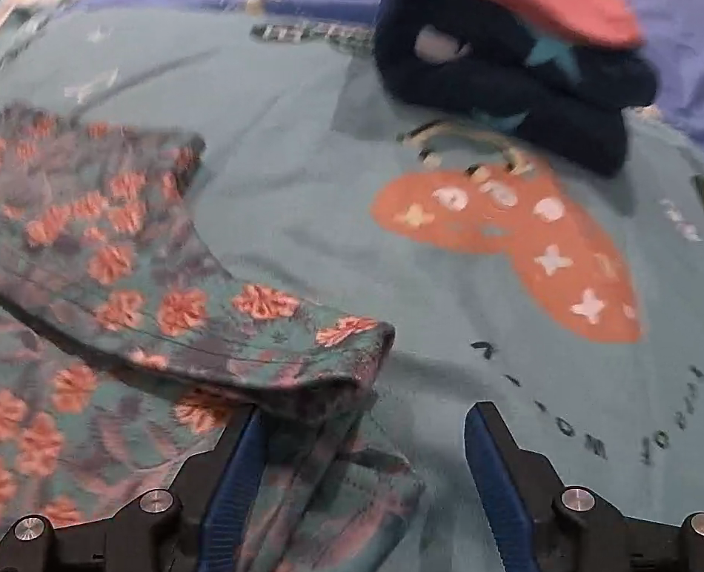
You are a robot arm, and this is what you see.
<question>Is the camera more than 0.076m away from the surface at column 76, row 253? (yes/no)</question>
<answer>Yes.</answer>
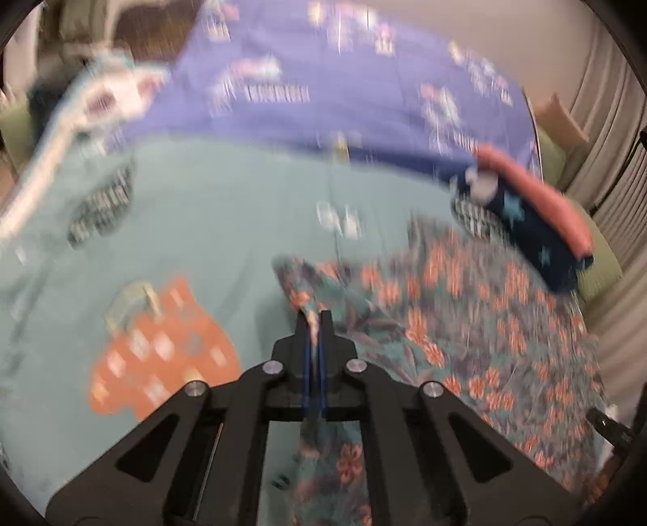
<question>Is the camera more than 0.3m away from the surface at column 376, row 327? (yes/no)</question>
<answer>No.</answer>
